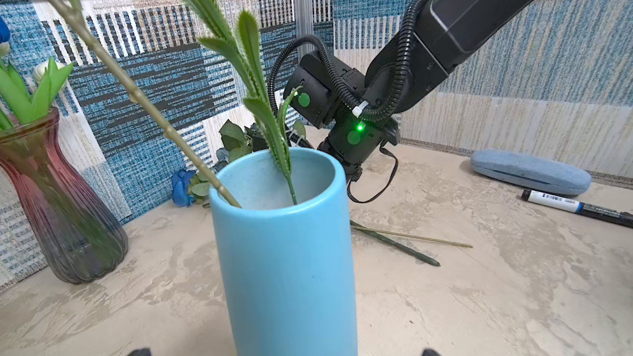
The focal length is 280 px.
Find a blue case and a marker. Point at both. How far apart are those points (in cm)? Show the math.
Blue case: at (548, 176), depth ≈ 44.1 cm
Marker: at (584, 207), depth ≈ 40.0 cm
Gap across the image ≈ 4.8 cm
Depth gap = 44.1 − 40.0 = 4.1 cm
Total distance = √(gap across the image² + depth gap²) = √(4.8² + 4.1²) = 6.3 cm
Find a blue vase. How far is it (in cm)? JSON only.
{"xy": [285, 250], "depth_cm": 12.3}
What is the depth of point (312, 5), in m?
0.723
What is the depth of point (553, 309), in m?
0.299
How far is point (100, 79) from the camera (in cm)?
47.6
